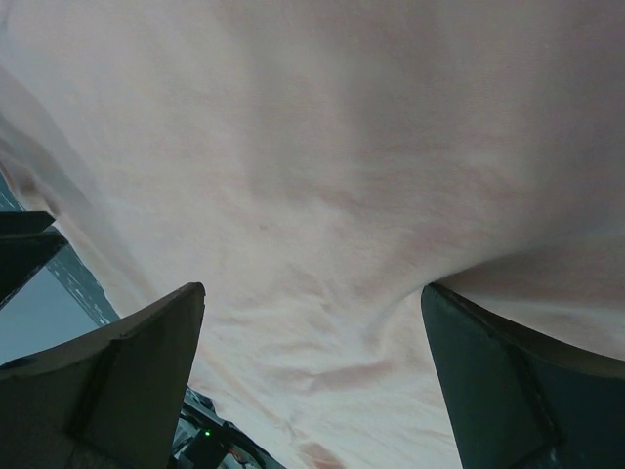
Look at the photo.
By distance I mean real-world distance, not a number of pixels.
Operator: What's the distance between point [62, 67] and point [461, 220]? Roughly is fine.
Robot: 22 cm
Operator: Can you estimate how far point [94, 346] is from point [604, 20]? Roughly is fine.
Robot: 13 cm
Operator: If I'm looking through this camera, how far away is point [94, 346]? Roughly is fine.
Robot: 8 cm
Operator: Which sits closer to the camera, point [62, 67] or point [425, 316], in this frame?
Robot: point [425, 316]
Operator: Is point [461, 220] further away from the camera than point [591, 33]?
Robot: yes
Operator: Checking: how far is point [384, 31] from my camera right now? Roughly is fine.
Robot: 10 cm
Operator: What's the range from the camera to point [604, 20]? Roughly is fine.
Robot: 8 cm
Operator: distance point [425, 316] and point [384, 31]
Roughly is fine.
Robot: 10 cm
